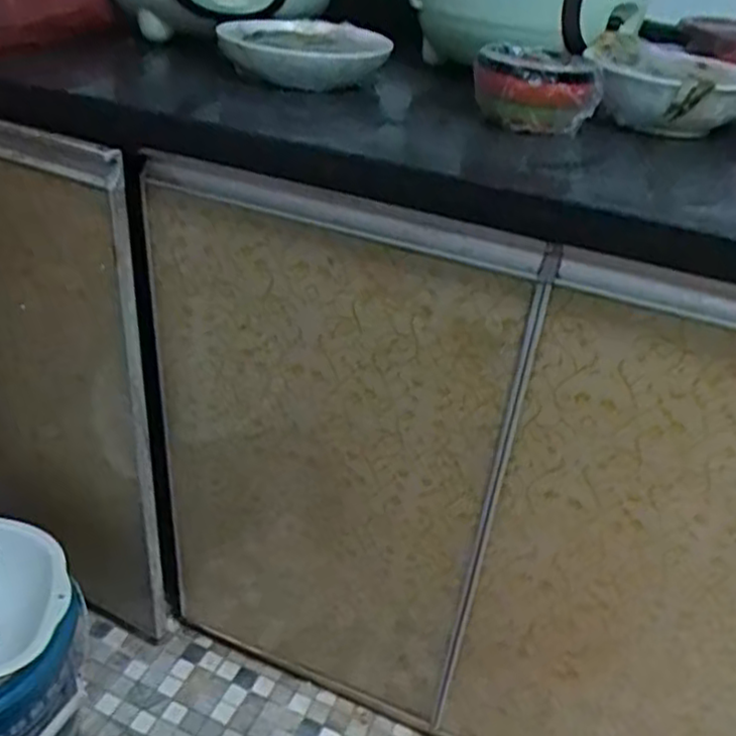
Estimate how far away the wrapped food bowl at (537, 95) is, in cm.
68.7
